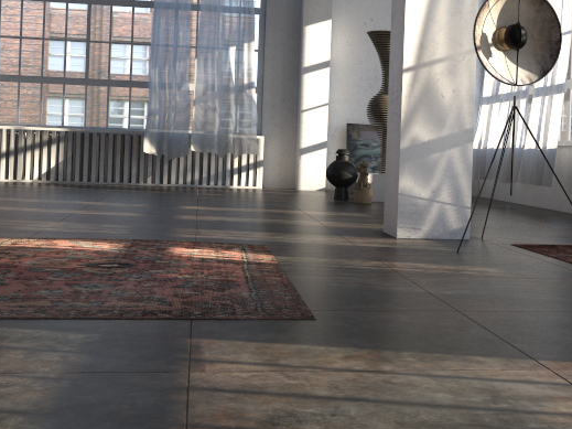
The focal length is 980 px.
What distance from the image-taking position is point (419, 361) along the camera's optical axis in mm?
3101

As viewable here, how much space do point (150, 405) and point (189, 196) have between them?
33.8 feet

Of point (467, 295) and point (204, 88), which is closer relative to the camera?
point (467, 295)

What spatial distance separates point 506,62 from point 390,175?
1355 millimetres

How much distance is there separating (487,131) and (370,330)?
441 inches

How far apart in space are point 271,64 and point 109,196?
5007 mm

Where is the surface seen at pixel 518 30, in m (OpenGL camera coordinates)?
(1.69, 1.34, -6.93)

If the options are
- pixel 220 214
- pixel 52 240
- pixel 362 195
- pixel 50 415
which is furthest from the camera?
pixel 362 195

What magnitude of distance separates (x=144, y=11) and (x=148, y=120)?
73.7 inches

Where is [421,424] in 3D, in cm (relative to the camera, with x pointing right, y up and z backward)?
(33, -51, -239)

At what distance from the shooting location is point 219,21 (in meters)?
15.9

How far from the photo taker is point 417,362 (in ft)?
10.1

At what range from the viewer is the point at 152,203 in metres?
11.1

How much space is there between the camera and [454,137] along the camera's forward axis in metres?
7.53

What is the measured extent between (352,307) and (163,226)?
407 cm

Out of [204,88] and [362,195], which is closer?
[362,195]

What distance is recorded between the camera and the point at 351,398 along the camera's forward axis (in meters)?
2.62

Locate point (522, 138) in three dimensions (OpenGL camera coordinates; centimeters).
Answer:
(317, 101, -1282)

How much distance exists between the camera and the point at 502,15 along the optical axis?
709cm

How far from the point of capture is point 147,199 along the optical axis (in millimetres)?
11955

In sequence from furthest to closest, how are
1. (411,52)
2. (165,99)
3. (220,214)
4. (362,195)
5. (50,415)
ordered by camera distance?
(165,99) → (362,195) → (220,214) → (411,52) → (50,415)

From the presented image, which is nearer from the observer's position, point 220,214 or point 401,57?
point 401,57

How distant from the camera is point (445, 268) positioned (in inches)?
221
